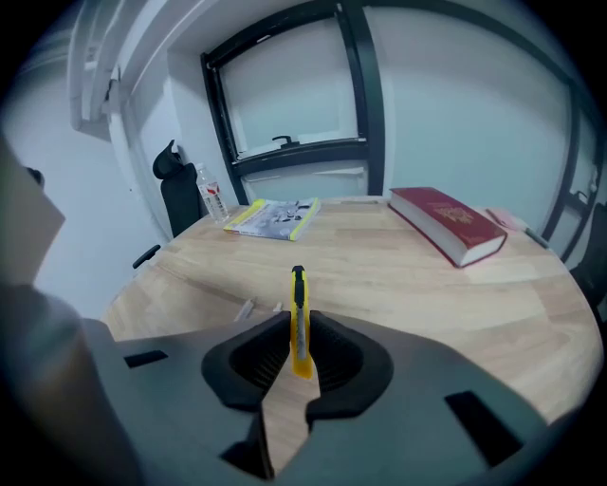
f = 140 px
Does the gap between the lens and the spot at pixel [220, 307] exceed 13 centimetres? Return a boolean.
True

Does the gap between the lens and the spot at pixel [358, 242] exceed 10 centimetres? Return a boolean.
True

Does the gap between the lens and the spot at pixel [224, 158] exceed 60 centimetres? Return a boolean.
True

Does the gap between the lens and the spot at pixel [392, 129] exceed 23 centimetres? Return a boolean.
True

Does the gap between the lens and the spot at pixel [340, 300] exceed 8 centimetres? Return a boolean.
True

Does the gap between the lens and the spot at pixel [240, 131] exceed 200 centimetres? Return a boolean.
False

